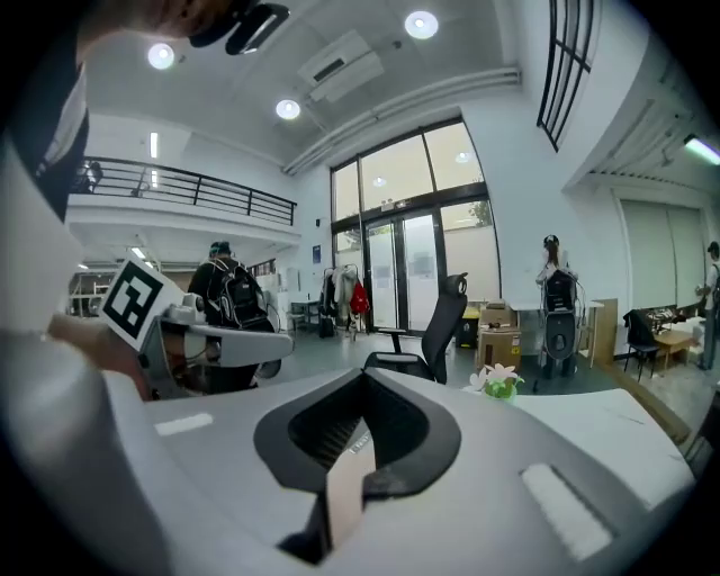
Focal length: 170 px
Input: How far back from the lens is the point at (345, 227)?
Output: 361.7 cm
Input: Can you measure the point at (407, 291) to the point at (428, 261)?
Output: 64.5 cm
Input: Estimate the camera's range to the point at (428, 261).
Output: 276.7 cm
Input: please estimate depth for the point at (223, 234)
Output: 277.6 cm
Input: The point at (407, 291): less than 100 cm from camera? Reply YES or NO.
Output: NO
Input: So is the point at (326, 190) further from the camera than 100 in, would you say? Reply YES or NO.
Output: YES
